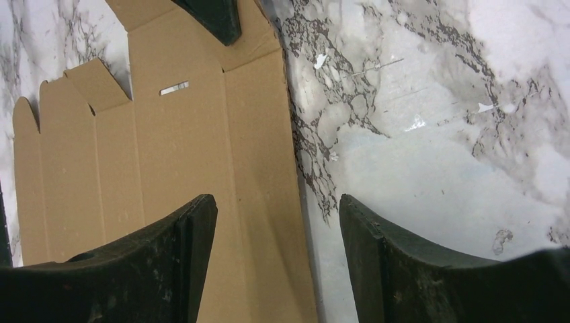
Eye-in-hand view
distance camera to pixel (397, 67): 14.9 cm
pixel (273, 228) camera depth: 17.6 cm
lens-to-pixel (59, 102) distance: 27.7 cm
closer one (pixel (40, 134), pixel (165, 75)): pixel (165, 75)
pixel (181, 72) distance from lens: 21.0 cm
